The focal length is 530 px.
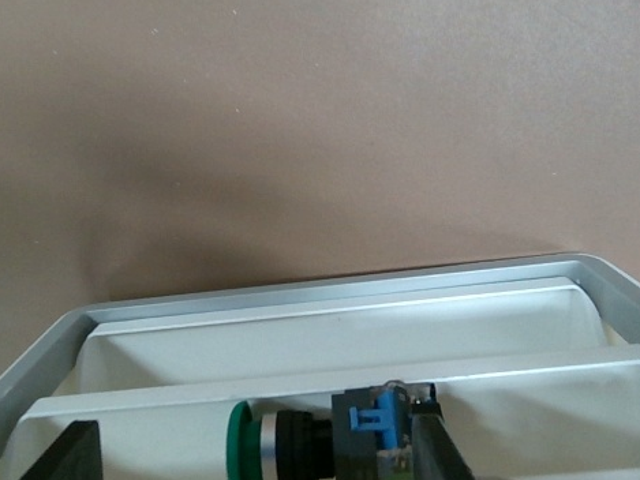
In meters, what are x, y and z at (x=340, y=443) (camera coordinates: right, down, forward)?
(0.007, 0.069, 0.180)

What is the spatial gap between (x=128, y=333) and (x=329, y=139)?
0.472 ft

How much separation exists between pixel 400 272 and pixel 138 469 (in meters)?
0.156

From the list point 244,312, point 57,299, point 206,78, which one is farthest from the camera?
point 57,299

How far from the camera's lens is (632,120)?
25.5 cm

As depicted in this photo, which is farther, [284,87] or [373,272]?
[373,272]

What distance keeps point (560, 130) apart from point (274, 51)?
141 mm

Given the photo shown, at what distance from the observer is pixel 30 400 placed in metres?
0.221

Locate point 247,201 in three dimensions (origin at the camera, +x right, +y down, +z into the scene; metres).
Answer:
(-0.038, -0.020, 0.274)

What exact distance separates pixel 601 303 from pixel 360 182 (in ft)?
0.408

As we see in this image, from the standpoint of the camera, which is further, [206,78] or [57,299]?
[57,299]

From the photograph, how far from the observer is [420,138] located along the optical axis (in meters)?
0.260

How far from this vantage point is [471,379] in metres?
0.200

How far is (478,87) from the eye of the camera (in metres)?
0.251

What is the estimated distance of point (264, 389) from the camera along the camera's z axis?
8.10 inches

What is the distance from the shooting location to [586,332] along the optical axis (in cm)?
25.0

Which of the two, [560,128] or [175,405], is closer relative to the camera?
[175,405]

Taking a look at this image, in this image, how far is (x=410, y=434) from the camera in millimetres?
181

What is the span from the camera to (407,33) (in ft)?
0.799

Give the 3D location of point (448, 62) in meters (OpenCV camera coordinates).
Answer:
(0.060, -0.083, 0.247)

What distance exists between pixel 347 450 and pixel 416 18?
18.6cm

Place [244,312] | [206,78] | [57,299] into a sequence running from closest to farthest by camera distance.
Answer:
[206,78] → [244,312] → [57,299]

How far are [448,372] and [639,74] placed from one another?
0.545ft
